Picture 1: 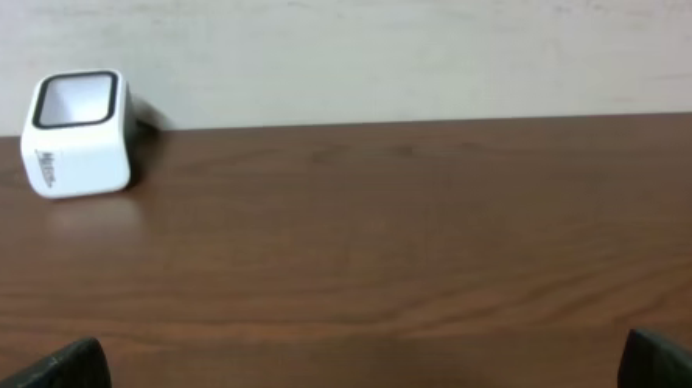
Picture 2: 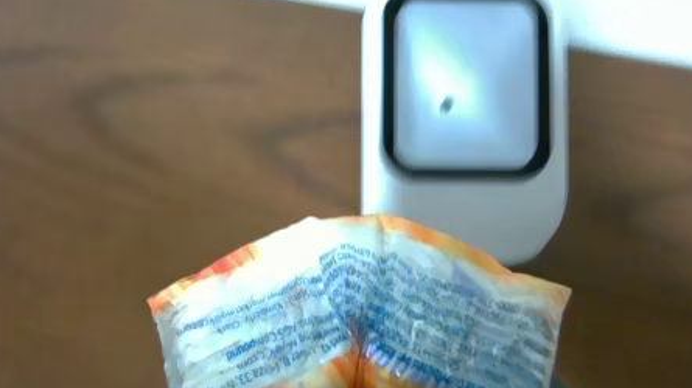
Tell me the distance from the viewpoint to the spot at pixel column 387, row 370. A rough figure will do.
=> That's 0.07 m.
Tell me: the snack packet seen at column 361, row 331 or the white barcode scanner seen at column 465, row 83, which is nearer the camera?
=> The snack packet, I think.
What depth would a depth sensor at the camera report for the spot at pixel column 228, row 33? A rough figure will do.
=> It's roughly 0.33 m from the lens.
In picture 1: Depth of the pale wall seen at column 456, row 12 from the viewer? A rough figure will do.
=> Its depth is about 0.56 m.
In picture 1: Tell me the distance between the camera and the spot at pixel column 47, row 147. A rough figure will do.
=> I'd estimate 0.45 m.
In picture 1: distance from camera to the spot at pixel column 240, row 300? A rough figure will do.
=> It's 0.35 m away.
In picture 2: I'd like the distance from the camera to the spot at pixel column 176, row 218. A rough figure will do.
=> I'd estimate 0.28 m.
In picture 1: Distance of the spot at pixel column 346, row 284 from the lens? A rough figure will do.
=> Approximately 0.36 m.
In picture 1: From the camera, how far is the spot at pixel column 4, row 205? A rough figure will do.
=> Estimated at 0.47 m.
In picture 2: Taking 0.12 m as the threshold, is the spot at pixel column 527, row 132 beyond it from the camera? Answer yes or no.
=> Yes.
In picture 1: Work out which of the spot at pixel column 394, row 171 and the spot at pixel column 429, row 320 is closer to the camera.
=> It's the spot at pixel column 429, row 320.
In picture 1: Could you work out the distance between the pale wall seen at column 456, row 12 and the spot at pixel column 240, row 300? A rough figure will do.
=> That's roughly 0.40 m.
